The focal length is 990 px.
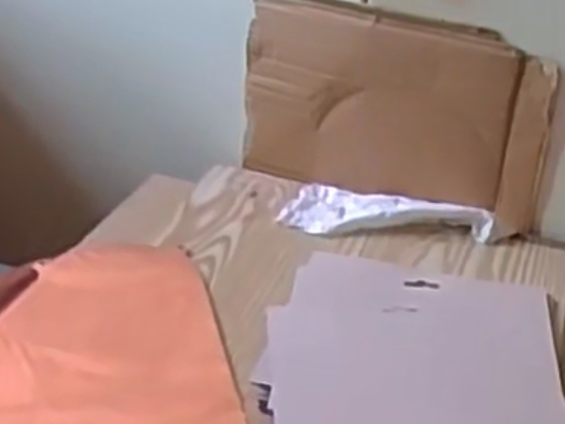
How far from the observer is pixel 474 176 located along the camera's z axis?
894mm

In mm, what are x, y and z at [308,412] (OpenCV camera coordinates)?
(18, 130, 653)

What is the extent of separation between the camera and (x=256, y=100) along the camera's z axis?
0.94 m

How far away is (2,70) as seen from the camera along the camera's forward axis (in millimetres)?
1159

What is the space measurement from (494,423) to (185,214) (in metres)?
0.37

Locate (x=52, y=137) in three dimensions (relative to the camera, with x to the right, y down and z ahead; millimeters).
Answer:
(-263, -88, 1216)

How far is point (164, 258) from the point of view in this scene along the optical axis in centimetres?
83.9

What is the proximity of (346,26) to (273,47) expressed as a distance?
7.5cm

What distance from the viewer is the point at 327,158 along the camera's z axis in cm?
95.3

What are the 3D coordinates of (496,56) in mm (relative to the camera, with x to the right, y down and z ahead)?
(183, -133, 833)

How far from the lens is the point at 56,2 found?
1.16 m

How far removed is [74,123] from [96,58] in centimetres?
8.1

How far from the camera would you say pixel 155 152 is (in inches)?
50.03

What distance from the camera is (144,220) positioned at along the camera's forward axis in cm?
89.2

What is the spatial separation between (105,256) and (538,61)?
1.294ft

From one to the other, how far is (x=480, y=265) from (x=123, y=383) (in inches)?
12.49

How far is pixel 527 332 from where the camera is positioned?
0.70m

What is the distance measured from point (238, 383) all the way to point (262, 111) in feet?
1.06
